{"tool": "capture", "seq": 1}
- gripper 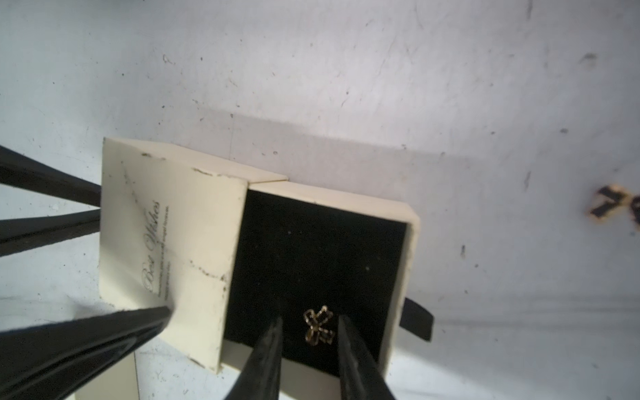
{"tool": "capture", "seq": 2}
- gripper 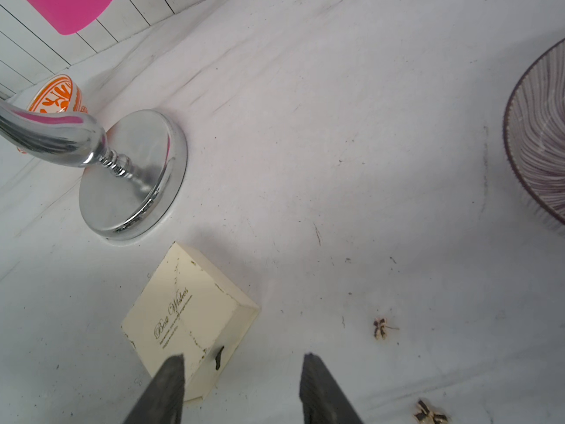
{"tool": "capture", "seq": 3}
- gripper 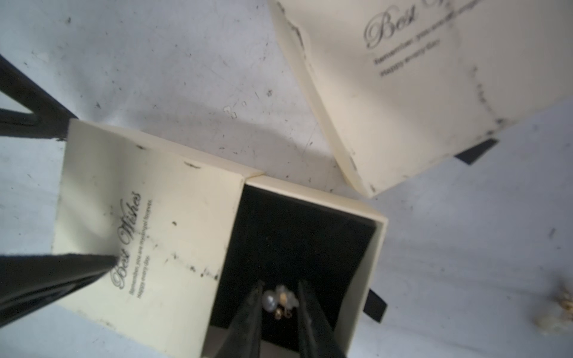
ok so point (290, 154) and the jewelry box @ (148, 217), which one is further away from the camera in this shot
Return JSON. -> {"estimate": "point (290, 154)"}
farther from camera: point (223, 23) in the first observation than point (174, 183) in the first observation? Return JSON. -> {"estimate": true}
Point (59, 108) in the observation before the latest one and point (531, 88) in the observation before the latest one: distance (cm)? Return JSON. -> {"estimate_cm": 51.2}
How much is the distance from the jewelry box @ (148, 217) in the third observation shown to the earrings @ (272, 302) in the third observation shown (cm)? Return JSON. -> {"estimate_cm": 6.4}
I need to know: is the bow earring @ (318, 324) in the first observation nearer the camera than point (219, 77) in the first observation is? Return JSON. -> {"estimate": true}
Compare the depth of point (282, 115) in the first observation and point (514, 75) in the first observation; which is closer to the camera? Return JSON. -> {"estimate": "point (514, 75) in the first observation"}
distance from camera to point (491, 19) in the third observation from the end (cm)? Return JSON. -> {"estimate_cm": 8.5}
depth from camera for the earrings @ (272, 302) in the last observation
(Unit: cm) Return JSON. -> {"estimate_cm": 9.0}
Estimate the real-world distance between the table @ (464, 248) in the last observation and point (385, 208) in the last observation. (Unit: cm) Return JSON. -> {"estimate_cm": 4.2}
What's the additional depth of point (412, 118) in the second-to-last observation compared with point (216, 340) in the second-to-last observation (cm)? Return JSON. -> {"estimate_cm": 4.2}
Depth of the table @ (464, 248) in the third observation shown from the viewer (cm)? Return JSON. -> {"estimate_cm": 9.9}
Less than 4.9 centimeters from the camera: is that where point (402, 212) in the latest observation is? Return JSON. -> {"estimate": false}
